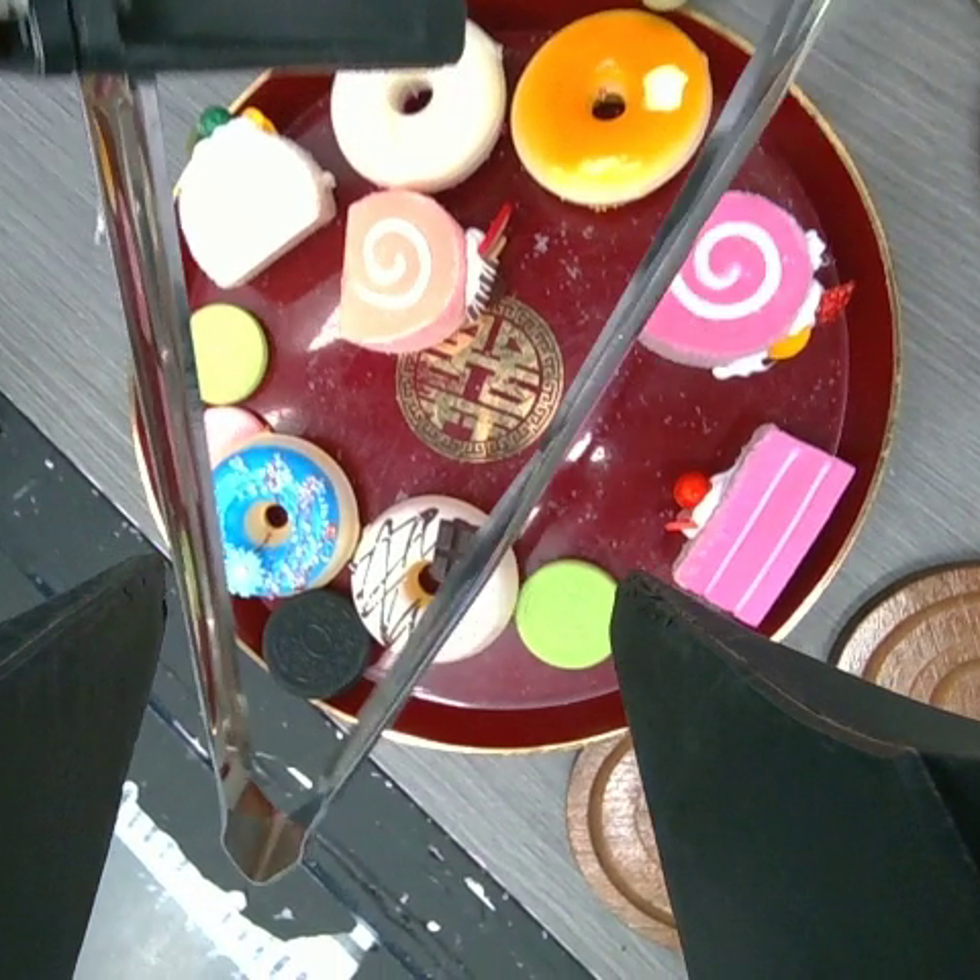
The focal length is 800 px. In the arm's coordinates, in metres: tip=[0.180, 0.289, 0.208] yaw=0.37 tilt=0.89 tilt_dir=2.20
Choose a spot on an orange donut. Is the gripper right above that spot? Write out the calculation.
Orange donut: pixel (613, 92)
Spot straight below the gripper: (524, 525)
Offset right in the image ~ 0.034 m
Offset up in the image ~ 0.160 m
Image right, in the arm's axes = (cos(yaw), sin(yaw)) = (cos(0.37), sin(0.37)) = (0.932, 0.362)
Image up, in the arm's axes = (-sin(yaw), cos(yaw)) = (-0.362, 0.932)
Move = offset right * image right + offset up * image up = 0.034 * (0.932, 0.362) + 0.160 * (-0.362, 0.932) = (-0.026, 0.161) m
Goal = tip + move = (0.180, 0.289) + (-0.026, 0.161) = (0.154, 0.450) m
Length of the move = sqrt((-0.026)**2 + 0.161**2) = 0.163 m
Lined up (within 0.02 m)? 0.163 >= 0.02, so no
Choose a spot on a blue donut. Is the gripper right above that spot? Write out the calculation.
Blue donut: pixel (274, 470)
Spot straight below the gripper: (524, 525)
Offset right in the image ~ -0.094 m
Offset up in the image ~ 0.021 m
Image right, in the arm's axes = (cos(yaw), sin(yaw)) = (cos(0.37), sin(0.37)) = (0.932, 0.362)
Image up, in the arm's axes = (-sin(yaw), cos(yaw)) = (-0.362, 0.932)
Move = offset right * image right + offset up * image up = -0.094 * (0.932, 0.362) + 0.021 * (-0.362, 0.932) = (-0.095, -0.014) m
Goal = tip + move = (0.180, 0.289) + (-0.095, -0.014) = (0.085, 0.275) m
Length of the move = sqrt((-0.095)**2 + (-0.014)**2) = 0.096 m
Lined up (within 0.02 m)? 0.096 >= 0.02, so no
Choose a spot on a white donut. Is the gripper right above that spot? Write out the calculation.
White donut: pixel (431, 148)
Spot straight below the gripper: (524, 525)
Offset right in the image ~ -0.031 m
Offset up in the image ~ 0.143 m
Image right, in the arm's axes = (cos(yaw), sin(yaw)) = (cos(0.37), sin(0.37)) = (0.932, 0.362)
Image up, in the arm's axes = (-sin(yaw), cos(yaw)) = (-0.362, 0.932)
Move = offset right * image right + offset up * image up = -0.031 * (0.932, 0.362) + 0.143 * (-0.362, 0.932) = (-0.081, 0.122) m
Goal = tip + move = (0.180, 0.289) + (-0.081, 0.122) = (0.099, 0.411) m
Length of the move = sqrt((-0.081)**2 + 0.122**2) = 0.146 m
Lined up (within 0.02 m)? 0.146 >= 0.02, so no
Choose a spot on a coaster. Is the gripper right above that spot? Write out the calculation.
Coaster: pixel (609, 827)
Spot straight below the gripper: (524, 525)
Offset right in the image ~ 0.036 m
Offset up in the image ~ -0.122 m
Image right, in the arm's axes = (cos(yaw), sin(yaw)) = (cos(0.37), sin(0.37)) = (0.932, 0.362)
Image up, in the arm's axes = (-sin(yaw), cos(yaw)) = (-0.362, 0.932)
Move = offset right * image right + offset up * image up = 0.036 * (0.932, 0.362) + (-0.122) * (-0.362, 0.932) = (0.078, -0.101) m
Goal = tip + move = (0.180, 0.289) + (0.078, -0.101) = (0.258, 0.188) m
Length of the move = sqrt(0.078**2 + (-0.101)**2) = 0.128 m
Lined up (within 0.02 m)? 0.128 >= 0.02, so no
